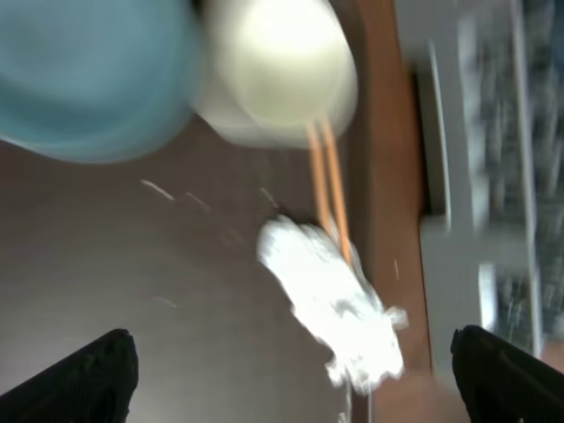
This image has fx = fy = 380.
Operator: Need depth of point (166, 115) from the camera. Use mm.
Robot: About 234 mm from the camera.
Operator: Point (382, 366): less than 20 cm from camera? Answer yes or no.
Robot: no
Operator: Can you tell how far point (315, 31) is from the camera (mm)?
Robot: Point (315, 31) sits about 192 mm away.
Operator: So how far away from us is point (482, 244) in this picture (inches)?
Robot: About 11.6 in from the camera.
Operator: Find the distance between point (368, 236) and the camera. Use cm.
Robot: Depth: 31.9 cm.
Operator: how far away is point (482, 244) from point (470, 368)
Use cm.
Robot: 24.3 cm or so.
